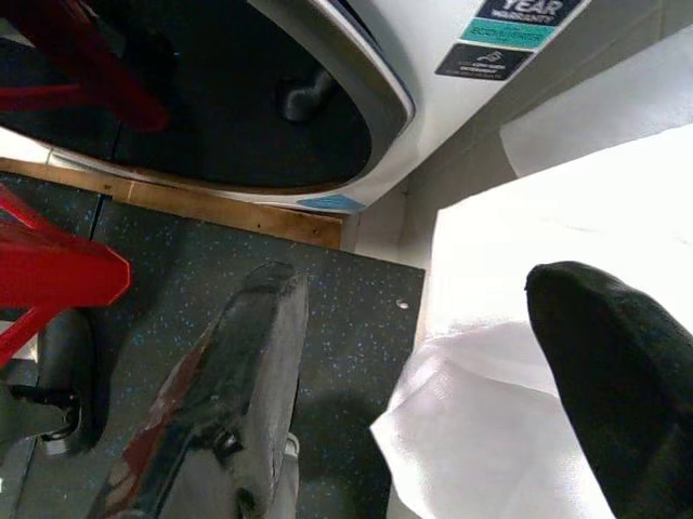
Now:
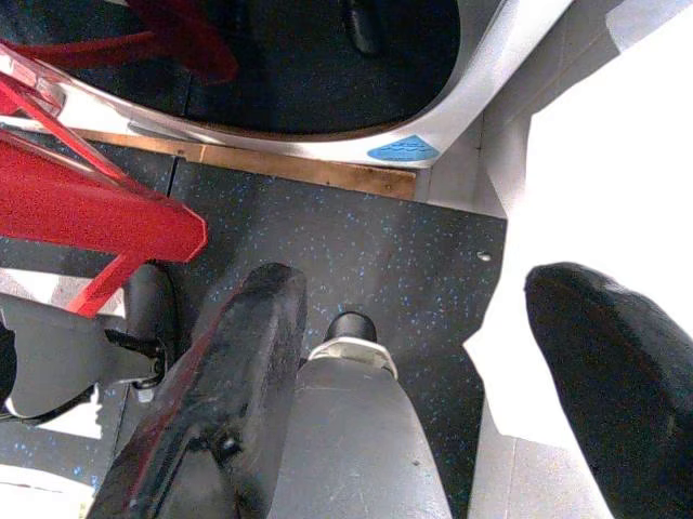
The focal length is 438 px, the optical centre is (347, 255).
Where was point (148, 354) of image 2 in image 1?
[61, 404]
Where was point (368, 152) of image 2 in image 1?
[297, 202]
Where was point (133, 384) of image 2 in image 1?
[42, 437]
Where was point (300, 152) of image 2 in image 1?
[231, 196]
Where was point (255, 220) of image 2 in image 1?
[182, 264]
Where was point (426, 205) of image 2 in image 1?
[350, 255]
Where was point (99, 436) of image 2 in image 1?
[0, 489]
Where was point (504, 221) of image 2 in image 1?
[422, 271]
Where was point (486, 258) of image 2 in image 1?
[404, 306]
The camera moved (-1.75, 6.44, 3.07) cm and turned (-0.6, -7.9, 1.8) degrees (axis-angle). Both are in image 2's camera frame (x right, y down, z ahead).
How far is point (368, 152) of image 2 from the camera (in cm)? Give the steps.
Same point in image 1: (297, 202)
Lens distortion: small
Corrected for the turn = (297, 202) rotated by (0.6, 7.9, -1.8) degrees = (356, 198)
Shift in y = 198 - 152 = 46 px
Pixels from centre = 198 - 255 = -57 px
Depth = (focal length · move down - pixels from centre · move ahead) / shift = (438 · 6.44 - (-57) · 3.07) / 46 = (2820.72 - (-174.99)) / 46 = 2995.71 / 46 = 65.1 cm
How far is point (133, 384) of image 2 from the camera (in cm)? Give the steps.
Same point in image 1: (42, 437)
Lens distortion: small
Corrected for the turn = (42, 437) rotated by (0.6, 7.9, -1.8) degrees = (130, 425)
Shift in y = 425 - 384 = 41 px
Pixels from centre = 425 - 255 = 170 px
Depth = (focal length · move down - pixels from centre · move ahead) / shift = (438 · 6.44 - 170 · 3.07) / 41 = (2820.72 - 521.9) / 41 = 2298.82 / 41 = 56.1 cm
